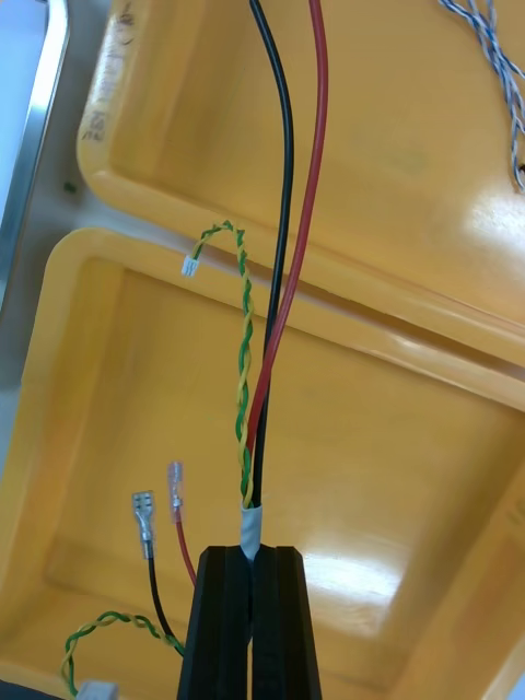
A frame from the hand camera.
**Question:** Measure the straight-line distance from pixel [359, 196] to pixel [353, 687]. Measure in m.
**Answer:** 0.386 m

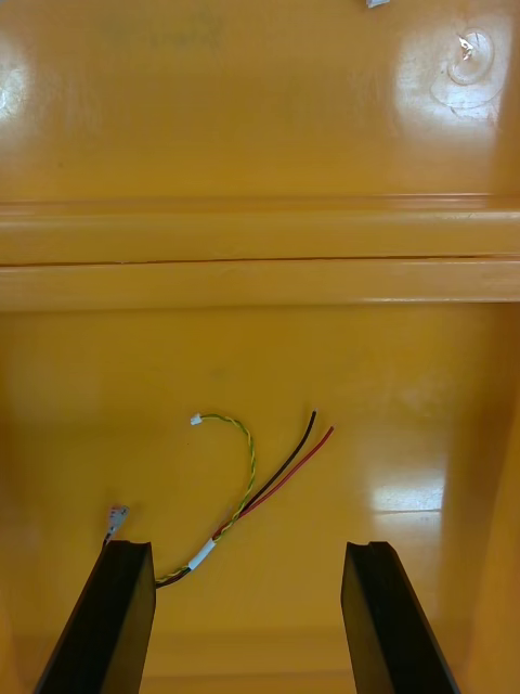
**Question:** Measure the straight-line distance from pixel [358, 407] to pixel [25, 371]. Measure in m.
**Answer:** 0.173 m

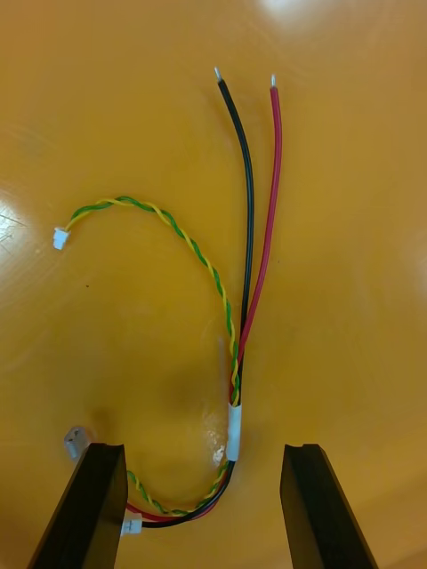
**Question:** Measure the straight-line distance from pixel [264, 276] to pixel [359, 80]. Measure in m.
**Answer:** 0.060 m

